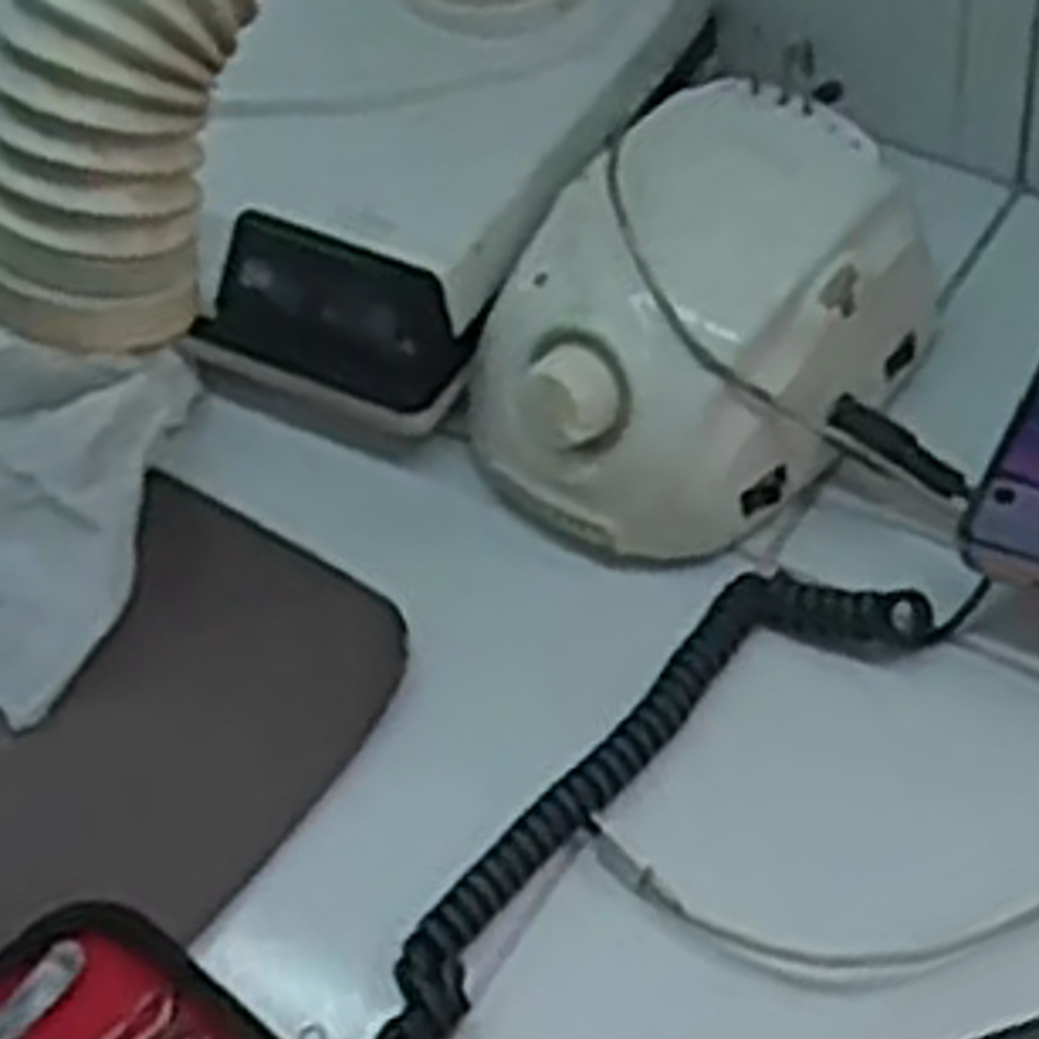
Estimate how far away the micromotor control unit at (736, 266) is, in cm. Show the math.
Edge pixels: (867, 134), (532, 515)
Actual size ≈ 15.9 cm
Apparent size = √((867 - 532)² + (515 - 134)²) = 507 px
Focal length ≈ 2040 px
Depth = focal length × actual size / apparent size = 2040 × 15.9 / 507 = 64.0 cm
